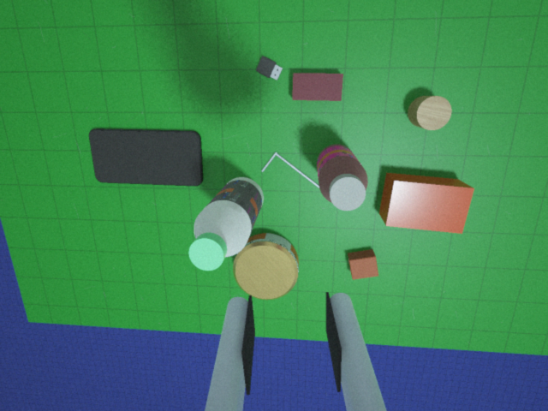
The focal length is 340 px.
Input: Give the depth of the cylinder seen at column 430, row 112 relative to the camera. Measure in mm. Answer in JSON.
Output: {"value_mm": 358}
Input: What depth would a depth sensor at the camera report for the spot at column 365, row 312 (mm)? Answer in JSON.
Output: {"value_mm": 480}
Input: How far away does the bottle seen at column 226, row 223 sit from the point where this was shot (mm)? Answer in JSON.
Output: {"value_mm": 311}
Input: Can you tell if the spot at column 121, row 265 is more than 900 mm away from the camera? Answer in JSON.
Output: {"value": false}
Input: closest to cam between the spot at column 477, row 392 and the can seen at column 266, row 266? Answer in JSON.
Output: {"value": "can seen at column 266, row 266"}
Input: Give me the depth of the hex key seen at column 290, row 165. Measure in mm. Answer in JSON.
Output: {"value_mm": 423}
